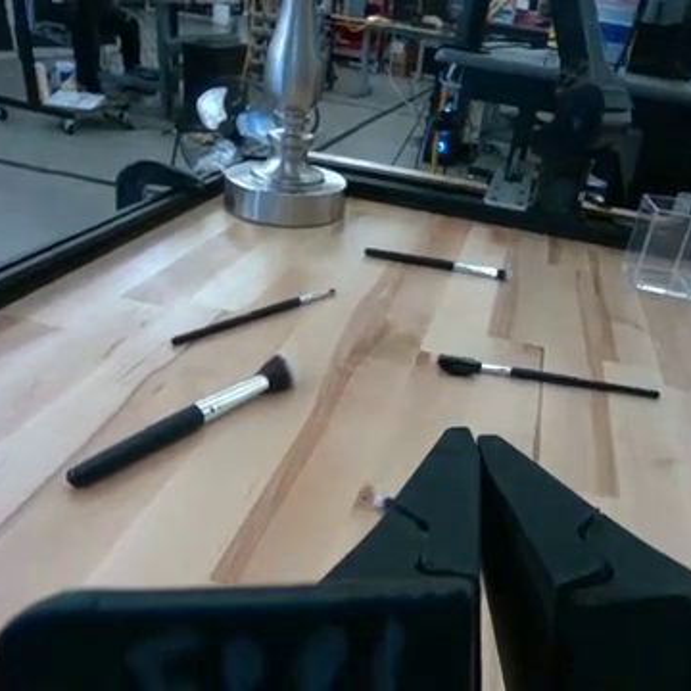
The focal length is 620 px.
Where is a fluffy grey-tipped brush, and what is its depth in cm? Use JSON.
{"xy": [269, 384], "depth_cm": 32.7}
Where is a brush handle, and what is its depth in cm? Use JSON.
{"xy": [102, 463], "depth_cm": 26.4}
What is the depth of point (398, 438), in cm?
31.0
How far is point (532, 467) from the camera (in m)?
0.090
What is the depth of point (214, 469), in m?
0.277
